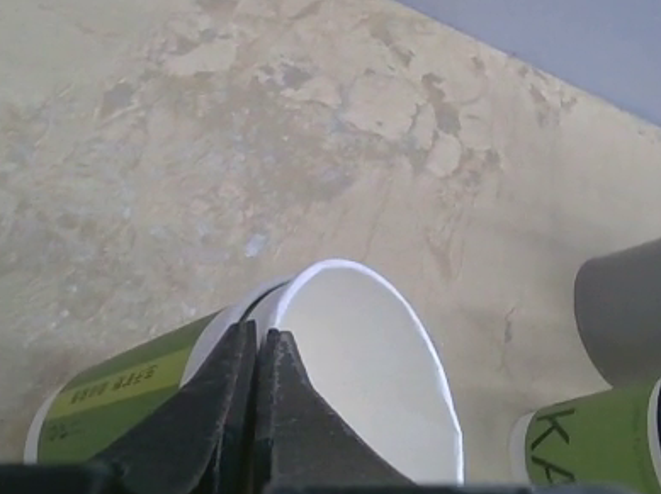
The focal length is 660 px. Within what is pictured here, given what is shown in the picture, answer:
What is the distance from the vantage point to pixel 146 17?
0.339 m

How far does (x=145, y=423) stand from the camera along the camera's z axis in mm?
92

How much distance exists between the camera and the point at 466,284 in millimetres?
420

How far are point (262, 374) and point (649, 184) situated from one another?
585mm

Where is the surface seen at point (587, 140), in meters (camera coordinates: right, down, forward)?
(0.217, -0.091, 0.570)

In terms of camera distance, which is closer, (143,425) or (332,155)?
(143,425)

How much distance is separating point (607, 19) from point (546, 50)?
1.94 inches

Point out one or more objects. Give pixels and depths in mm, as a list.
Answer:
- lidless cup (364,370): 197 mm

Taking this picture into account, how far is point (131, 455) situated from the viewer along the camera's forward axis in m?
0.080

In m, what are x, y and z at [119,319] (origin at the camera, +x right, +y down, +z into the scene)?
(-0.091, 0.031, 0.280)

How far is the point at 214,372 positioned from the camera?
0.115m

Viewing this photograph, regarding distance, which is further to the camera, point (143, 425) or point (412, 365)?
point (412, 365)

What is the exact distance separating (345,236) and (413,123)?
11.2 cm

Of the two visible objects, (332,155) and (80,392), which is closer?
(80,392)

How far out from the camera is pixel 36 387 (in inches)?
9.91

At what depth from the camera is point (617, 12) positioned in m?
0.505

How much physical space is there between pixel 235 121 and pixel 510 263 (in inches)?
8.48

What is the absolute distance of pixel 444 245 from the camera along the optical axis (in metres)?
0.420
